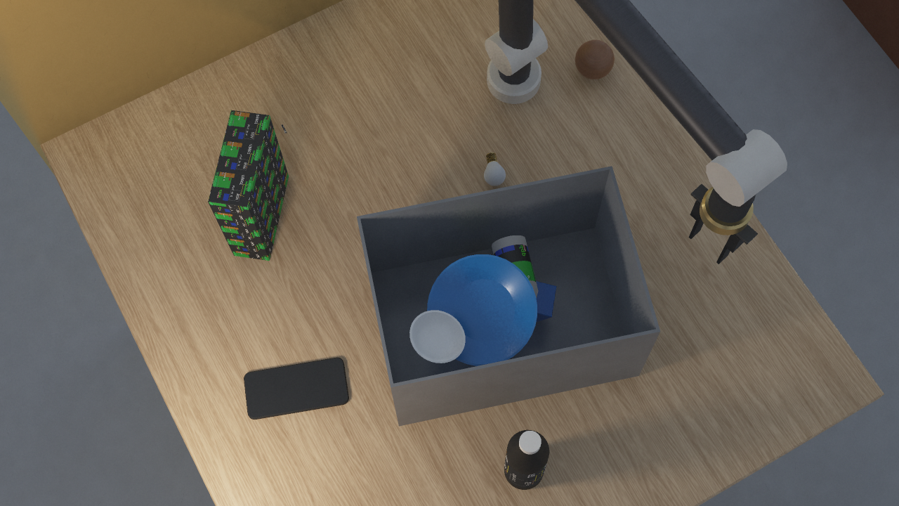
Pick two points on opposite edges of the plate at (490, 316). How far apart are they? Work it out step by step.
Real size ≈ 16.0 cm
Opposite edges: (457, 260), (513, 355)
Size in pixels = sqrt((513 - 457)^2 + (355 - 260)^2) = 110 px
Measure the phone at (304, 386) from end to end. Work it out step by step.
Real size ≈ 15.5 cm
Opposite edges: (246, 396), (345, 380)
Size in pixels = sqrt((345 - 246)^2 + (396 - 380)^2) = 100 px
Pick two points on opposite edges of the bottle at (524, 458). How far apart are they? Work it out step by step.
Real size ≈ 5.8 cm
Opposite edges: (506, 454), (546, 464)
Size in pixels = sqrt((546 - 506)^2 + (464 - 454)^2) = 41 px
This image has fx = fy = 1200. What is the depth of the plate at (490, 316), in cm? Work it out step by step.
Distance from the camera = focal length * real size / size in pixels = 1200 * 16.0 / 110 = 174.5 cm
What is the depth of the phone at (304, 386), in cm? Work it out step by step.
Distance from the camera = focal length * real size / size in pixels = 1200 * 15.5 / 100 = 186.0 cm
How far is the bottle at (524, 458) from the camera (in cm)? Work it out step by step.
Distance from the camera = focal length * real size / size in pixels = 1200 * 5.8 / 41 = 169.8 cm
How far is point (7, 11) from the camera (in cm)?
171.3
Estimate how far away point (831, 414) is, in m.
1.831
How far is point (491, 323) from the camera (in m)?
1.738
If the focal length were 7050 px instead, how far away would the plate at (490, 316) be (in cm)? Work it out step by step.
Distance from the camera = focal length * real size / size in pixels = 7050 * 16.0 / 110 = 1025.5 cm
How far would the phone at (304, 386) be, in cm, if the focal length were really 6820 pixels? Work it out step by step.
Distance from the camera = focal length * real size / size in pixels = 6820 * 15.5 / 100 = 1057.1 cm
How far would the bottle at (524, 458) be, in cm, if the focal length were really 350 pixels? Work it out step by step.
Distance from the camera = focal length * real size / size in pixels = 350 * 5.8 / 41 = 49.5 cm
